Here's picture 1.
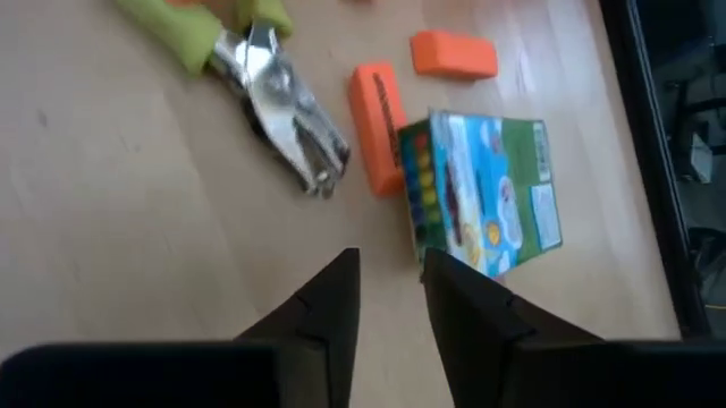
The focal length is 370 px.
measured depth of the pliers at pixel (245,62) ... 12.6 cm.
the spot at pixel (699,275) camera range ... 37.5 cm.
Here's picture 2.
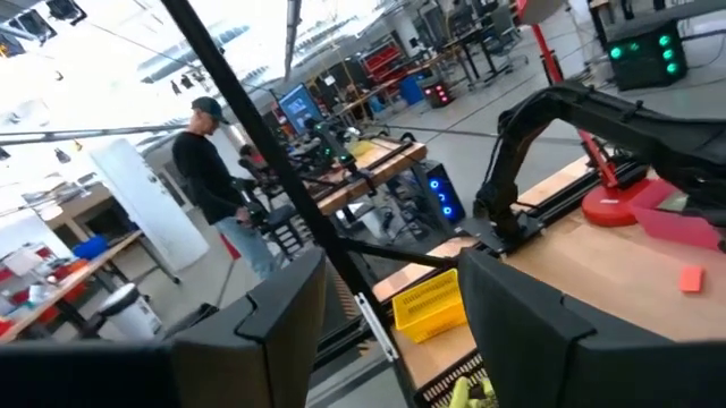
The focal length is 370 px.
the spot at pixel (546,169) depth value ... 296.8 cm.
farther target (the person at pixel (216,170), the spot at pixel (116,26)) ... The spot at pixel (116,26).
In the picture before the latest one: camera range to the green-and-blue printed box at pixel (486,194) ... 16.1 cm.
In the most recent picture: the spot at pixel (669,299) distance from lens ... 53.7 cm.
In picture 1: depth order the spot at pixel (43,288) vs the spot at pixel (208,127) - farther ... The spot at pixel (208,127).
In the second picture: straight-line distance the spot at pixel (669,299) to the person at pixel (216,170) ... 216.6 cm.
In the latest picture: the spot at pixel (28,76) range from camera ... 358.2 cm.
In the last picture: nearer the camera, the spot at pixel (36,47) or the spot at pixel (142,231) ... The spot at pixel (36,47).
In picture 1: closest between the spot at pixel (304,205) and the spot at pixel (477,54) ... The spot at pixel (304,205).
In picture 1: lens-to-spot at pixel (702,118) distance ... 268.6 cm.
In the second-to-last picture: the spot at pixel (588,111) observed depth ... 30.2 cm.
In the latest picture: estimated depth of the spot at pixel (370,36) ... 542.5 cm.
